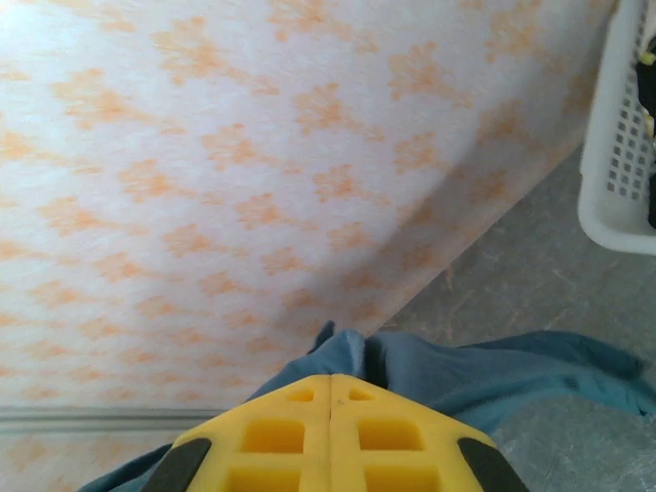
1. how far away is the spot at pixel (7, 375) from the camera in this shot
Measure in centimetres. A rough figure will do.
60 cm
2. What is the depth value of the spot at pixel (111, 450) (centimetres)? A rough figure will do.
73 cm
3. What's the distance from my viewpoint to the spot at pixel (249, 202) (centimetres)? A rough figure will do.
45 cm
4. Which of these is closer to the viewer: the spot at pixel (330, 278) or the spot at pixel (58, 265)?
the spot at pixel (58, 265)
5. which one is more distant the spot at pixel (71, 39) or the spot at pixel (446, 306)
the spot at pixel (446, 306)
